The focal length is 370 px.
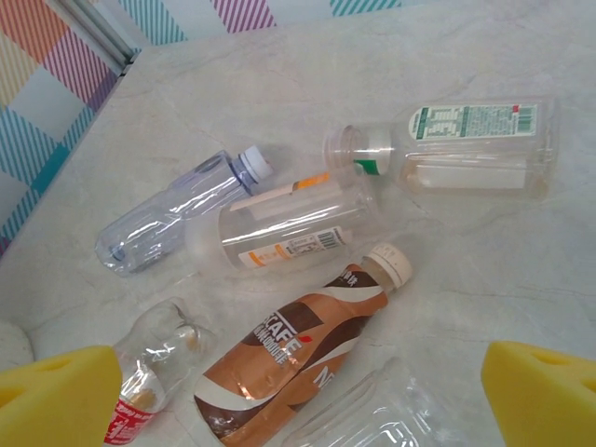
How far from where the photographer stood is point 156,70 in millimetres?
571

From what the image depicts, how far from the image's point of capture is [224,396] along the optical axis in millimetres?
216

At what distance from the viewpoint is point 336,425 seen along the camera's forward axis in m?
0.242

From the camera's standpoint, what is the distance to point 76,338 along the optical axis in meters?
0.370

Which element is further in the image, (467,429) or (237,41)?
(237,41)

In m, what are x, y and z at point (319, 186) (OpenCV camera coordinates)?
(0.019, -0.028, 0.269)

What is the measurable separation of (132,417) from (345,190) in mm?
222

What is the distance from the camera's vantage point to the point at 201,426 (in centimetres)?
27.7

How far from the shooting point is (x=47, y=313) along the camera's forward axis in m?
0.406

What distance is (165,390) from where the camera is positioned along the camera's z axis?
270 millimetres

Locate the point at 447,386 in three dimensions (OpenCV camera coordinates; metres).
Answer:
(0.096, 0.101, 0.228)

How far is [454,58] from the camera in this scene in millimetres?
348

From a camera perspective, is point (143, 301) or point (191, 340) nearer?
point (191, 340)

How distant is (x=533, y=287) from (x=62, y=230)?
0.511 m

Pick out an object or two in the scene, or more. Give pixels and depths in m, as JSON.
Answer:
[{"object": "brown coffee bottle", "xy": [296, 347], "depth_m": 0.221}]

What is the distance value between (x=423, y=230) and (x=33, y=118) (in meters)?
0.622

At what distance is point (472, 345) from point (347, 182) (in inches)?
5.40

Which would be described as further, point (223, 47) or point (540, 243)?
point (223, 47)
